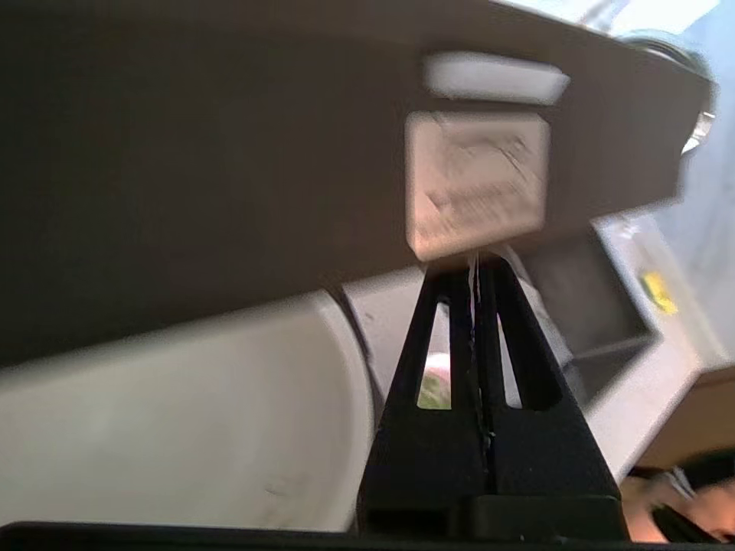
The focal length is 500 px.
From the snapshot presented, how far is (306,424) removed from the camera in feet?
1.113

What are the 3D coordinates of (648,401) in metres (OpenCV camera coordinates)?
(0.442, 0.199, 0.739)

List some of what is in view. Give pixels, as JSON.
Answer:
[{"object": "release button", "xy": [476, 180]}]

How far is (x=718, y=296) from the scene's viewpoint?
3.017 feet

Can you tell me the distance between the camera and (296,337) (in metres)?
0.353

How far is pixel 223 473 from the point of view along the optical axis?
323mm

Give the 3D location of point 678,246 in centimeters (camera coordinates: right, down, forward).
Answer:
(63.1, -5.9, 94.8)

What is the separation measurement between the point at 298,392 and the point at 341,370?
0.114ft

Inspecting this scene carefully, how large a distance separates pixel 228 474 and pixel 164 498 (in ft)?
0.124

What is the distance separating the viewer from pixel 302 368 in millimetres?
350

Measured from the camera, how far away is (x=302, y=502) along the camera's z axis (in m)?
0.307

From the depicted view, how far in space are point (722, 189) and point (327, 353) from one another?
902 millimetres

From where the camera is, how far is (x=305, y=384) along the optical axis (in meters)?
0.347

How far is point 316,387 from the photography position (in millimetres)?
345

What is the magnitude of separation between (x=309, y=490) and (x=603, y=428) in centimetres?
52.7
